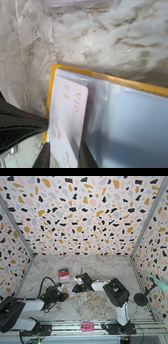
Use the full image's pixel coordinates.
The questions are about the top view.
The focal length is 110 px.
Pixel (33, 84) is further than pixel (136, 17) by how much?
1. 323 mm 2. 203 mm 3. 128 mm 4. 80 mm
Answer:
4
how far away is the white credit card at (68, 109) from the camera in this shot
1. 110 mm 2. 189 mm
Answer:
1
Pixel (130, 159) — depth?
1. 27 mm 2. 154 mm 3. 86 mm 4. 48 mm
Answer:
3
When you look at this photo, can you tell me which of the two, pixel (17, 71) or pixel (115, 160), is positioned farther away from the camera that took it?
1. pixel (17, 71) 2. pixel (115, 160)
Answer:
1
How far is pixel (14, 96) from me, looking through this camera?
1. 216 mm 2. 107 mm
Answer:
1
I need to know: is pixel (79, 23) over 90 mm from the camera?
1. No 2. Yes
Answer:
2
Give the 3D distance separating pixel (130, 159) and the white credit card at (68, 109).
1. 260 mm 2. 124 mm 3. 59 mm 4. 28 mm
Answer:
3
